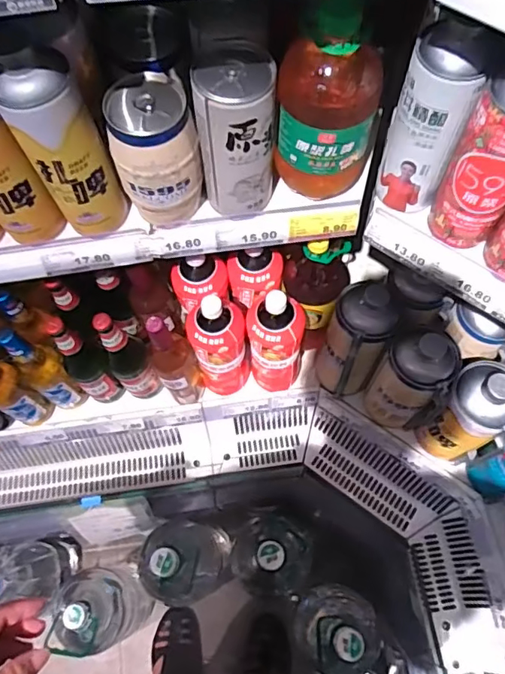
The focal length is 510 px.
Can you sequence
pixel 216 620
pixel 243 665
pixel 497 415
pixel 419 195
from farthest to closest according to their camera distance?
pixel 216 620 > pixel 243 665 > pixel 497 415 > pixel 419 195

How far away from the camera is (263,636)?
1162 millimetres

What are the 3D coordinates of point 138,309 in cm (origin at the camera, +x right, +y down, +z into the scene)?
(-18.9, -4.6, 85.2)

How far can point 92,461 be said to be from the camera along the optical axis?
104.9 cm

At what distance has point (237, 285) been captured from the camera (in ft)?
2.763

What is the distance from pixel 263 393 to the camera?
978 millimetres

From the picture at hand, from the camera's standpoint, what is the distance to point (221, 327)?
0.779 meters

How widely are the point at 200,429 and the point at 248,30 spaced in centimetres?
71.0

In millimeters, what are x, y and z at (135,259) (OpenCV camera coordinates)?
(-155, -103, 680)

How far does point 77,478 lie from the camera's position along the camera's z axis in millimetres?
1070

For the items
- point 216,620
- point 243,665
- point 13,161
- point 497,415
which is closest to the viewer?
point 13,161

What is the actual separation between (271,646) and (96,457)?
0.588 meters

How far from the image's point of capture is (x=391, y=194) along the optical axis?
648 mm

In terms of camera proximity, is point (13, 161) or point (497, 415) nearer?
point (13, 161)

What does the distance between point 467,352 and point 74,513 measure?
73.7 centimetres

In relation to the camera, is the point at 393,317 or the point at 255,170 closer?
the point at 255,170

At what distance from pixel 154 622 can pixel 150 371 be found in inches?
26.22

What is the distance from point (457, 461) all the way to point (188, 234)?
632 millimetres

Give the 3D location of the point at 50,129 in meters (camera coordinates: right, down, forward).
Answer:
(-0.194, -0.199, 0.493)

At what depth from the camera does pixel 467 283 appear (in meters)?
0.647

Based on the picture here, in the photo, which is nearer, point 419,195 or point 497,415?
point 419,195

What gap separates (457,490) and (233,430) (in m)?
0.431

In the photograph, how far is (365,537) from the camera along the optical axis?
1023 millimetres
